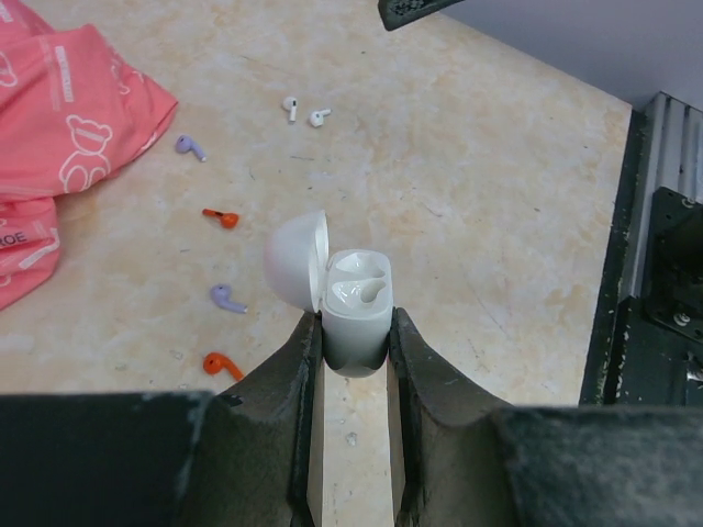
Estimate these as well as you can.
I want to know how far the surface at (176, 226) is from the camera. Approx. 37.4 cm
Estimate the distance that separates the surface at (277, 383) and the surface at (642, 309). Approx. 45.4 cm
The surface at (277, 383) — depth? Approx. 8.5 cm
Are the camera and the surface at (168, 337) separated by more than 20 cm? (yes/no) Yes
